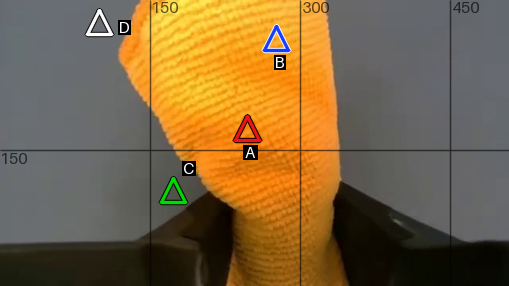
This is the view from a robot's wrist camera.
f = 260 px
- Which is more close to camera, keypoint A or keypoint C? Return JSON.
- {"value": "keypoint A"}
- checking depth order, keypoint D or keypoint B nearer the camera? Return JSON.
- {"value": "keypoint B"}
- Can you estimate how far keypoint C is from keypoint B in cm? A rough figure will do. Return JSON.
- {"value_cm": 7}
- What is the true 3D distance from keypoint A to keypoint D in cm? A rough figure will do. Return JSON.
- {"value_cm": 8}
